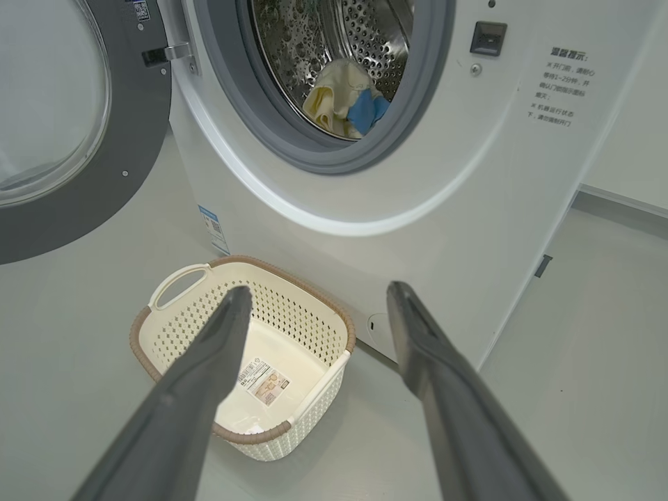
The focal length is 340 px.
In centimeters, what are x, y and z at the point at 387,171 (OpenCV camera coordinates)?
(5.8, -8.6, 37.7)

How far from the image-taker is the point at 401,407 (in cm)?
52.5

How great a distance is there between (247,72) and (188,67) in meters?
0.09

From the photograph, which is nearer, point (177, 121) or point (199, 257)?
point (177, 121)

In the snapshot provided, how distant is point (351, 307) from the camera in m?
0.55

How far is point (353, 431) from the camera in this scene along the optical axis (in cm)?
49.9

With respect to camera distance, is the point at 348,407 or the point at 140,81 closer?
the point at 140,81

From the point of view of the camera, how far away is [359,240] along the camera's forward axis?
0.44 m

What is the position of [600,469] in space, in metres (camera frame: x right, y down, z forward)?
(0.357, 0.294, 0.462)

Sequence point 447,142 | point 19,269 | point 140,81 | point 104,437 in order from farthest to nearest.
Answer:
point 19,269
point 104,437
point 140,81
point 447,142

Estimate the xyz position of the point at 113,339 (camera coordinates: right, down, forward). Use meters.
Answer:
(-0.412, 0.166, 0.625)

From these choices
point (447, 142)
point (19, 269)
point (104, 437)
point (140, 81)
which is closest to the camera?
point (447, 142)

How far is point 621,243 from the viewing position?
80.4cm

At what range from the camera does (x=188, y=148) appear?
59.3 centimetres

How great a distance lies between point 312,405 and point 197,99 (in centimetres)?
46.0

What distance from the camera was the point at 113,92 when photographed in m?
0.42

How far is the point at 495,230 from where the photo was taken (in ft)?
1.03

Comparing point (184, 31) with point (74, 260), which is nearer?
point (184, 31)

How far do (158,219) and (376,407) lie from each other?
72.8 cm

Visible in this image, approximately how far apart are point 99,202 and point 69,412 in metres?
0.34

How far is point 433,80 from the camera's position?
0.29 meters

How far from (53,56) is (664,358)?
3.235 feet

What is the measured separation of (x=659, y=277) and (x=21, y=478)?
1.19 meters
